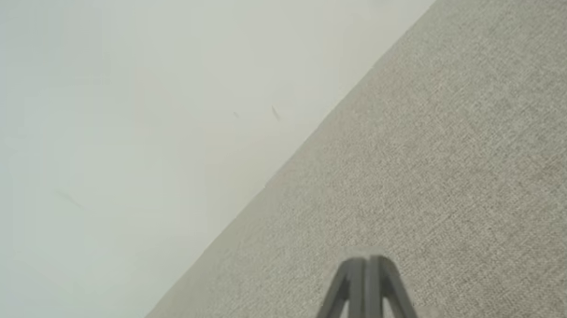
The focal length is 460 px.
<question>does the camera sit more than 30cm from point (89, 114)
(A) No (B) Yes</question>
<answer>(B)</answer>
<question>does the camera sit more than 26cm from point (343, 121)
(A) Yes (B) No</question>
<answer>(A)</answer>
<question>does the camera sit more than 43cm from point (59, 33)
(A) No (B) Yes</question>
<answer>(B)</answer>
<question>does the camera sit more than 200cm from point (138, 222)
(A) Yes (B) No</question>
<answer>(B)</answer>
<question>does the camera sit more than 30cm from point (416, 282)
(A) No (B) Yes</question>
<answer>(A)</answer>
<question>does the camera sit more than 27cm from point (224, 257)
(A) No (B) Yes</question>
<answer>(B)</answer>
